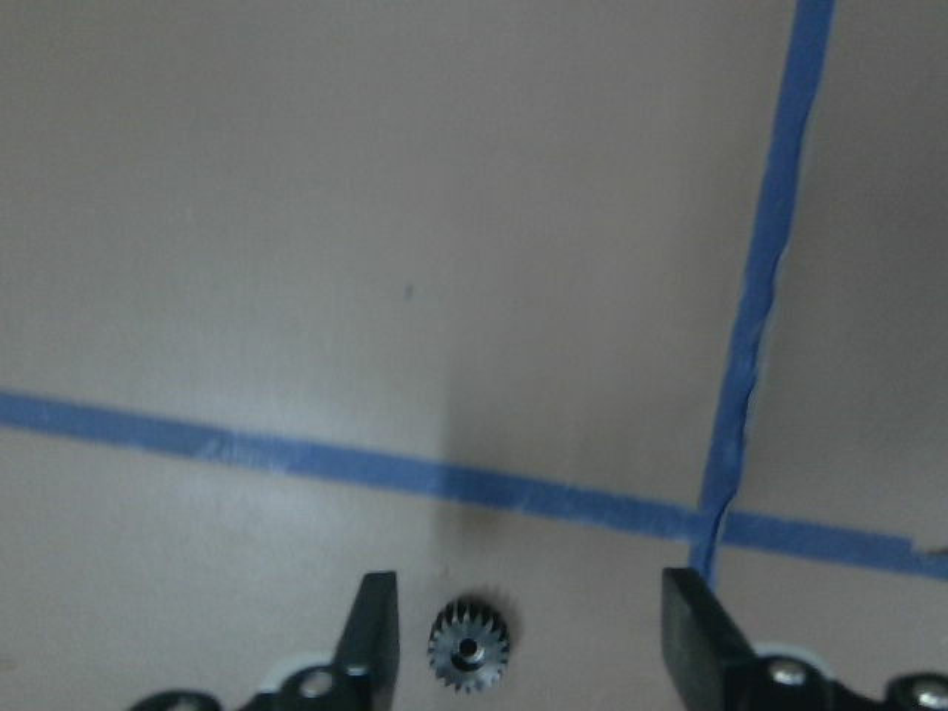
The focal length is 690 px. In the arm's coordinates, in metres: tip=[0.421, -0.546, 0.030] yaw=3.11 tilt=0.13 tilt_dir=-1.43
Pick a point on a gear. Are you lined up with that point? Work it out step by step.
Gear: at (468, 643)
Going straight down, the gripper lands at: (522, 566)
Gap right in the image ~ -0.014 m
Gap up in the image ~ -0.019 m
Image right, in the arm's axes = (cos(yaw), sin(yaw)) = (cos(3.11), sin(3.11)) = (-1.000, 0.032)
Image up, in the arm's axes = (-sin(yaw), cos(yaw)) = (-0.032, -1.000)
Move = gap right * image right + gap up * image up = -0.014 * (-1.000, 0.032) + (-0.019) * (-0.032, -1.000) = (0.015, 0.019) m
Goal = tip + move = (0.421, -0.546) + (0.015, 0.019) = (0.436, -0.527) m
Distance to move = sqrt(0.015**2 + 0.019**2) = 0.024 m
Lined up (within 0.02 m)? 0.024 >= 0.02, so no
